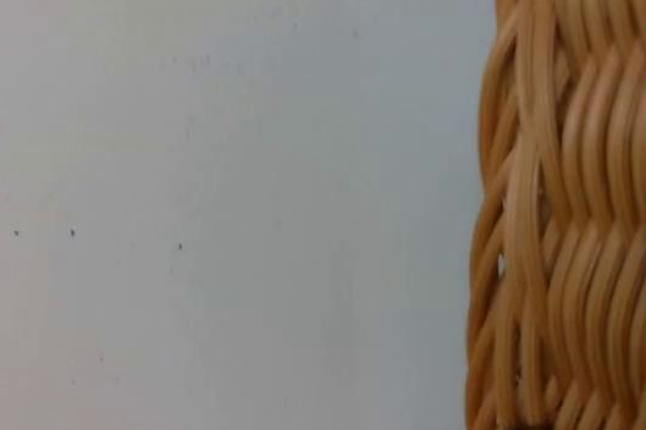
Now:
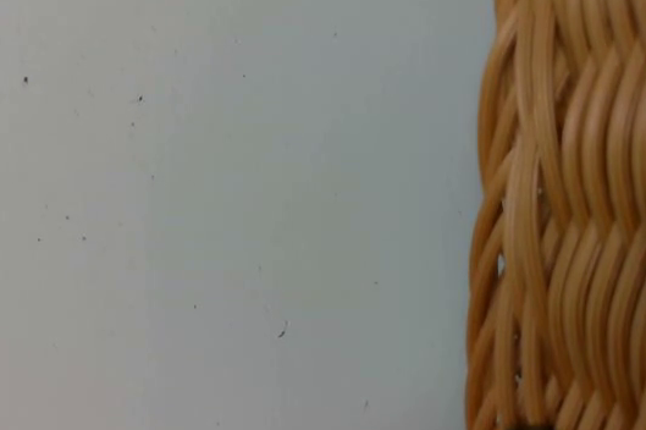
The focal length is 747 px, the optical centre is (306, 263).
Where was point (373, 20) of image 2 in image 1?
[412, 165]
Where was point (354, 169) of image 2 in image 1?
[389, 307]
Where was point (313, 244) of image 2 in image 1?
[346, 382]
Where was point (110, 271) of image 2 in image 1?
[147, 411]
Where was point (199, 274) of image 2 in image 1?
[233, 412]
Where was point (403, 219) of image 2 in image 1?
[436, 356]
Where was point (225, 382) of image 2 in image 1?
out of view
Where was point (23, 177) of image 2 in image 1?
[70, 321]
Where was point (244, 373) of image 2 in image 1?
out of view
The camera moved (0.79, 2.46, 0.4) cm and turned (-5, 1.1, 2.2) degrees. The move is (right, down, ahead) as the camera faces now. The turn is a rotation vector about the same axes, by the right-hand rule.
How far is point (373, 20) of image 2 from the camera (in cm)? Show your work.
In image 1: (412, 165)
Lens distortion: small
Corrected for the turn = (412, 165) rotated by (5, -1.1, -2.2) degrees = (394, 94)
Parallax in y = 94 - 20 = 74 px
Pixels from centre = 94 - 263 = -169 px
Depth = (focal length · move down - pixels from centre · move ahead) / parallax = (747 · 2.46 - (-169) · 0.4) / 74 = (1837.62 - (-67.6)) / 74 = 1905.22 / 74 = 25.7 cm
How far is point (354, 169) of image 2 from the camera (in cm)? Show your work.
In image 1: (389, 307)
Lens distortion: small
Corrected for the turn = (389, 307) rotated by (5, -1.1, -2.2) degrees = (375, 239)
Parallax in y = 239 - 169 = 70 px
Pixels from centre = 239 - 263 = -24 px
Depth = (focal length · move down - pixels from centre · move ahead) / parallax = (747 · 2.46 - (-24) · 0.4) / 70 = (1837.62 - (-9.6)) / 70 = 1847.22 / 70 = 26.4 cm
